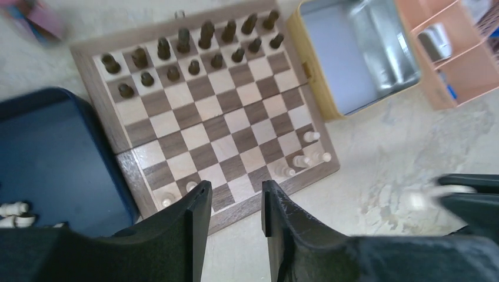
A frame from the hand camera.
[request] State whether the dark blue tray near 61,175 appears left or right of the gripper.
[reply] left
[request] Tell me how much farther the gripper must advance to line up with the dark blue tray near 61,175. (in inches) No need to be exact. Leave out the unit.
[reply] 4
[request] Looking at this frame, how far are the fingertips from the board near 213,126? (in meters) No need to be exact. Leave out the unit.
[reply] 0.21
